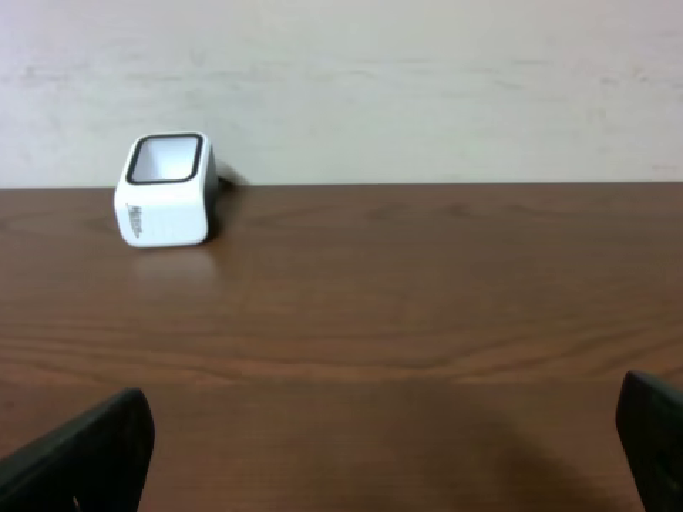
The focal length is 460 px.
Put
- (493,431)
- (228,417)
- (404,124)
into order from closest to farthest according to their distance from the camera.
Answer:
(493,431) → (228,417) → (404,124)

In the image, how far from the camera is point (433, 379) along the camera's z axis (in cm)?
32.0

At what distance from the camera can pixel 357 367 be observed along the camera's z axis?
0.335m

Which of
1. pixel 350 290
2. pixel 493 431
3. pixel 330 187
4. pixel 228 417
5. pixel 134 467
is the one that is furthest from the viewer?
pixel 330 187

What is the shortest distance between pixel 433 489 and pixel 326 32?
0.481 metres

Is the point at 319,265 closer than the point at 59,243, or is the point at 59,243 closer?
the point at 319,265

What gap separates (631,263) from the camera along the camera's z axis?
428 mm

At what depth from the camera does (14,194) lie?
0.643 metres

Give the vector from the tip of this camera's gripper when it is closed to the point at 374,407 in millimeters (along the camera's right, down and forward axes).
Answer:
(16, 65, 208)

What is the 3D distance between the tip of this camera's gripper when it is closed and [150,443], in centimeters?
4.7

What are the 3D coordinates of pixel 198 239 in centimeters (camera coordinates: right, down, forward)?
(-14.8, -1.7, 49.3)

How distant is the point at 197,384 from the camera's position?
13.02 inches

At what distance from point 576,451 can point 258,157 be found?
495 mm

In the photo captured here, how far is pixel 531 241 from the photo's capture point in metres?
0.471

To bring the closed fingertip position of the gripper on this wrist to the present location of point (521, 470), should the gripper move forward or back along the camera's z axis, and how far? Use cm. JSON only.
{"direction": "forward", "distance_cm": 16.2}

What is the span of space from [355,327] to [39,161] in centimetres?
52.4

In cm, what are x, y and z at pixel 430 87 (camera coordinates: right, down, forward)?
(10.9, -20.4, 55.1)

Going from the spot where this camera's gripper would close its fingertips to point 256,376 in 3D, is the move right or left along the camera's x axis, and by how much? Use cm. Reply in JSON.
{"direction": "left", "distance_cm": 6.6}

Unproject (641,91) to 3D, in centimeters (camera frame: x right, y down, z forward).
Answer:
(36.7, -20.1, 53.5)

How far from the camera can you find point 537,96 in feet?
1.794

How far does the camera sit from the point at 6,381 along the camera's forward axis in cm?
34.5

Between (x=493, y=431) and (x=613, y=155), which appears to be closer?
(x=493, y=431)

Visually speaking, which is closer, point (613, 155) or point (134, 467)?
point (134, 467)

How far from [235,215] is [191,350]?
0.231 m

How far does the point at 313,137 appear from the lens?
59.5 cm

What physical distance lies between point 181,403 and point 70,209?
1.284 ft

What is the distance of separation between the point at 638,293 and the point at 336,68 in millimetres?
403
